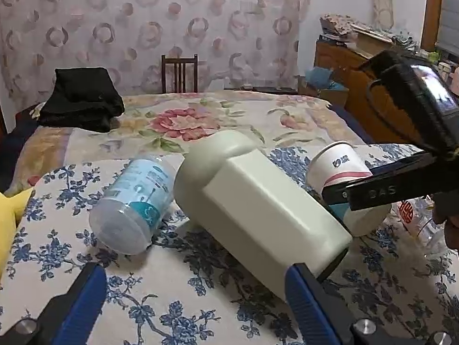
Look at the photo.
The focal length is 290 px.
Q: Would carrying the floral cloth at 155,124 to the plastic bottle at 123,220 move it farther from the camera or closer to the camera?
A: closer
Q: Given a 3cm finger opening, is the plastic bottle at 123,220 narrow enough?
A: no
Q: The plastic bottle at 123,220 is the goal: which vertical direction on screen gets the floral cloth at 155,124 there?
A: down
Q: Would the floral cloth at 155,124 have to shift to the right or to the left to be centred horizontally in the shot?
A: right
